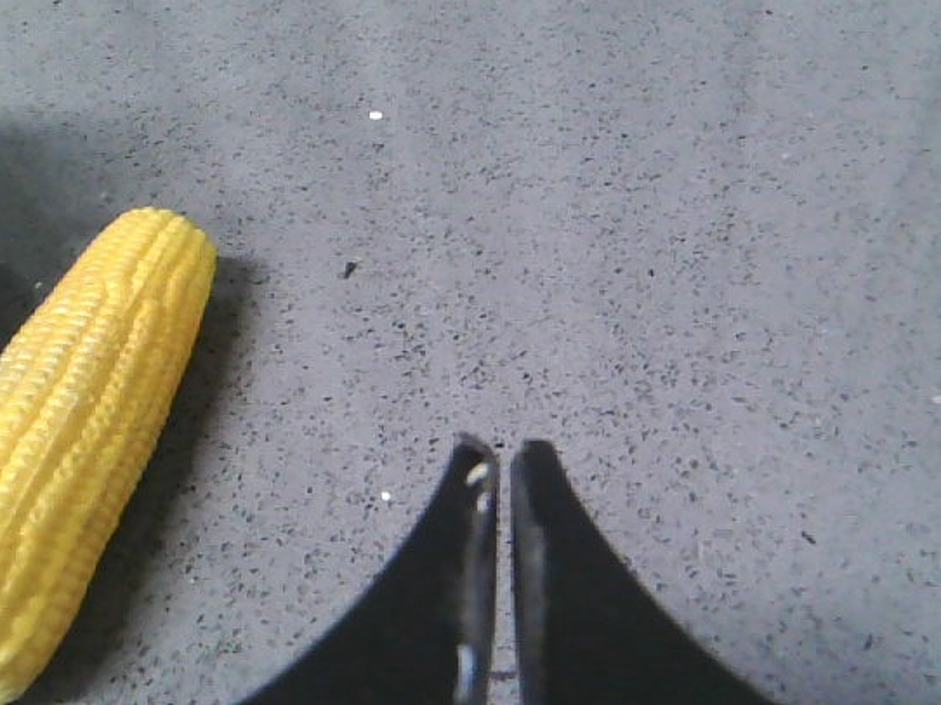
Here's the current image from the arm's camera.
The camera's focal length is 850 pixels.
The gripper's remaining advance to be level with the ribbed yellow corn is 9.5 cm.
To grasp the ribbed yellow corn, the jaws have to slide left.
